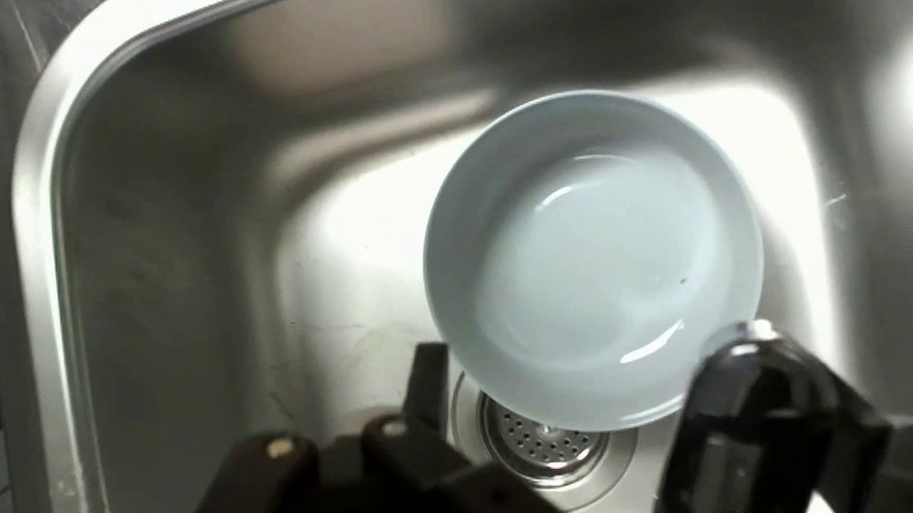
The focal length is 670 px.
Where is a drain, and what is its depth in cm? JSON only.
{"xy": [547, 445], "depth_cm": 44.3}
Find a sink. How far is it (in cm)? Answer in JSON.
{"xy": [34, 200], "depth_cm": 34.9}
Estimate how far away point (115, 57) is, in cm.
33.8
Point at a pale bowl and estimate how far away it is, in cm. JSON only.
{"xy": [596, 247], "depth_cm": 43.0}
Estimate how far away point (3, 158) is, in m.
0.355
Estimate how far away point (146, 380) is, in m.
0.382
